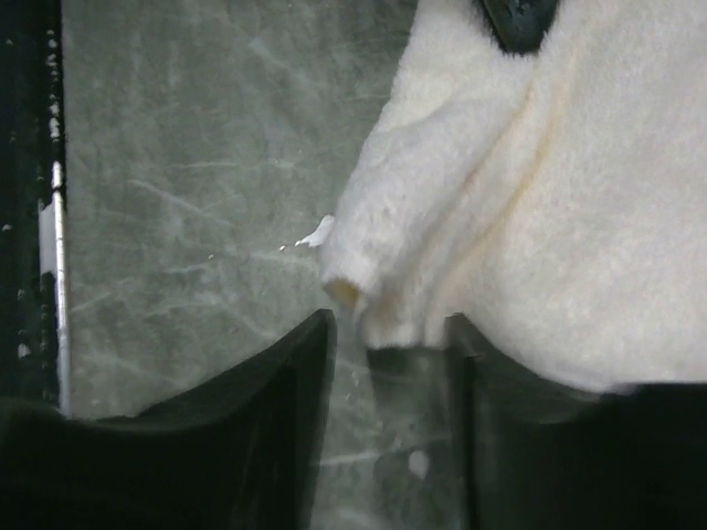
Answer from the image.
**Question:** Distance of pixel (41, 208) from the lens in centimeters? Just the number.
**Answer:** 22

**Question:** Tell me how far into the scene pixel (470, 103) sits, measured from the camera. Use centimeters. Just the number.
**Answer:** 14

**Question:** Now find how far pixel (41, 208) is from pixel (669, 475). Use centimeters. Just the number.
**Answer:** 25

